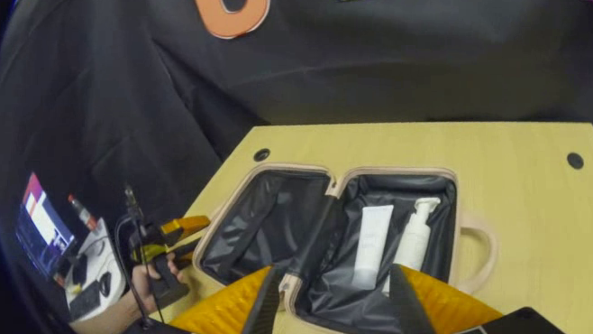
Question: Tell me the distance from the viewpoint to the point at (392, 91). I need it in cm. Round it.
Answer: approx. 75 cm

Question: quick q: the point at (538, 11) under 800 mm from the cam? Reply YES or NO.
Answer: YES

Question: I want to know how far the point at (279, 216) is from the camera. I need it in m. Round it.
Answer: approx. 0.56 m

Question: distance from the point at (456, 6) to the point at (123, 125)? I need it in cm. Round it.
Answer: approx. 114 cm

